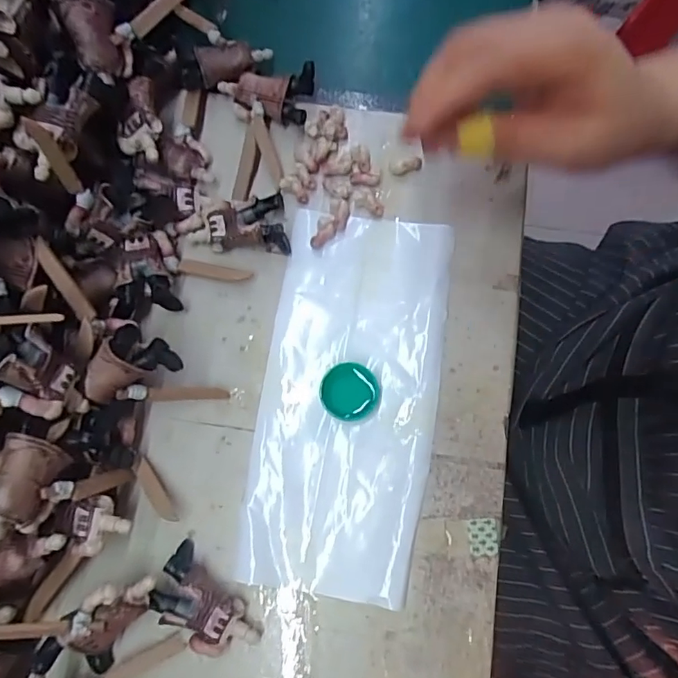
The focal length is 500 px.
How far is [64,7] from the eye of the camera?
260mm

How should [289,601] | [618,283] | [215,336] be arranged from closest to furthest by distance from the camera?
[289,601]
[215,336]
[618,283]

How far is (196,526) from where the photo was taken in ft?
0.900

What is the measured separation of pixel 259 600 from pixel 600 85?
30.1 centimetres

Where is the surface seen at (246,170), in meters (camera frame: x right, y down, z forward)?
(-0.058, -0.106, 0.316)

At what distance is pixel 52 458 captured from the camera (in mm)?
230

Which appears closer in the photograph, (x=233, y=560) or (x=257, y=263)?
(x=233, y=560)

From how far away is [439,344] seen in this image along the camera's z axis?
0.288 metres

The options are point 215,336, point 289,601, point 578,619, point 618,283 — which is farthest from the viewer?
point 618,283

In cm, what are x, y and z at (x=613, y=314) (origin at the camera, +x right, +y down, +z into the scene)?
(22.6, -2.0, 40.5)

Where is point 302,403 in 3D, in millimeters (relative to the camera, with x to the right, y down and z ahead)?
(-20, 37, 285)

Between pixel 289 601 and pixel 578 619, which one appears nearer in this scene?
pixel 289 601

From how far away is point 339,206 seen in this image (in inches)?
11.96

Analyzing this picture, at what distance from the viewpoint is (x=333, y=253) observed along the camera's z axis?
0.303 m

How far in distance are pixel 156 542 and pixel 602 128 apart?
31.0 cm

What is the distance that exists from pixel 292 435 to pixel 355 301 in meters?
0.086

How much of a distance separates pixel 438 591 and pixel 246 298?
195 millimetres

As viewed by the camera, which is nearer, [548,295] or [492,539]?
[492,539]

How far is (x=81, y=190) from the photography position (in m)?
0.271

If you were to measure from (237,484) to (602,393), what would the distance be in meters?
0.244

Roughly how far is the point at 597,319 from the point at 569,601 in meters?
0.219

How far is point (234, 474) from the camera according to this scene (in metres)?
0.279

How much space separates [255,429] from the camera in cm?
28.4
